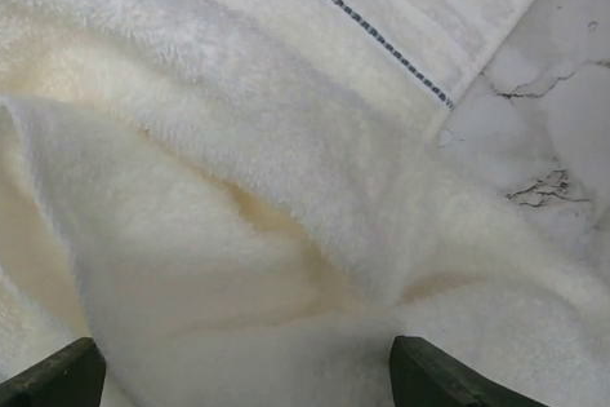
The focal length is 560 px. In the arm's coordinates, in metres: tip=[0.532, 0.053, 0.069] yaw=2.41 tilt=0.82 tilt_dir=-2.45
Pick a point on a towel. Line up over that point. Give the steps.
Towel: at (107, 153)
Where the gripper would land: (248, 348)
Offset right in the picture ≈ -0.035 m
Offset up in the picture ≈ 0.051 m
Picture right, in the arm's axes = (cos(yaw), sin(yaw)) = (cos(2.41), sin(2.41)) = (-0.744, 0.668)
Picture up, in the arm's axes = (-sin(yaw), cos(yaw)) = (-0.668, -0.744)
Move = offset right * picture right + offset up * picture up = -0.035 * (-0.744, 0.668) + 0.051 * (-0.668, -0.744) = (-0.008, -0.061) m
Target = tip + move = (0.532, 0.053) + (-0.008, -0.061) = (0.524, -0.008) m
Length of the move = sqrt((-0.008)^2 + (-0.061)^2) = 0.062 m
Lined up before the move (within 0.02 m)? 0.062 >= 0.02, so no
